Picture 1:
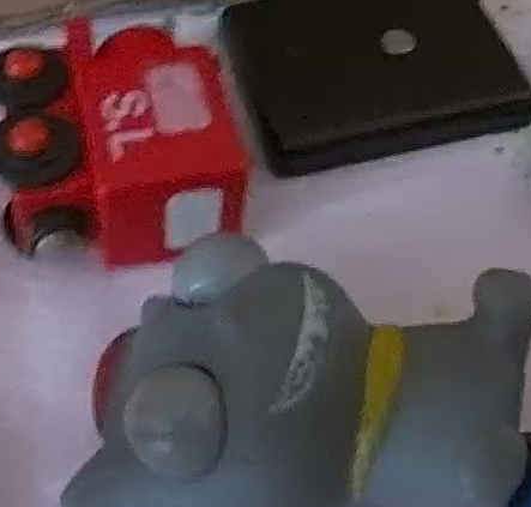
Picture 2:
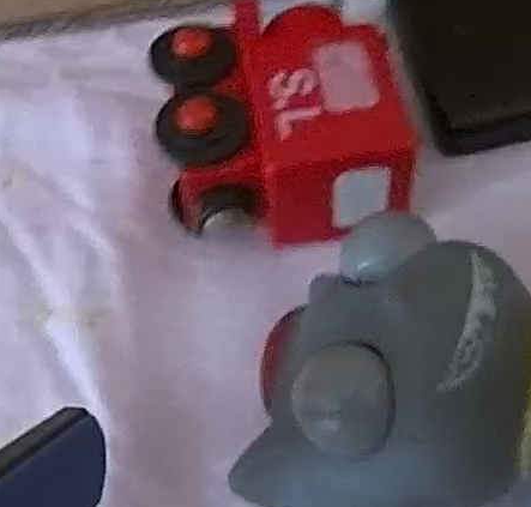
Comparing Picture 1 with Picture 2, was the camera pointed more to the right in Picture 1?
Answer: yes
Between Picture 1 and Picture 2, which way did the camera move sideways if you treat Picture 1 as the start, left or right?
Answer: left
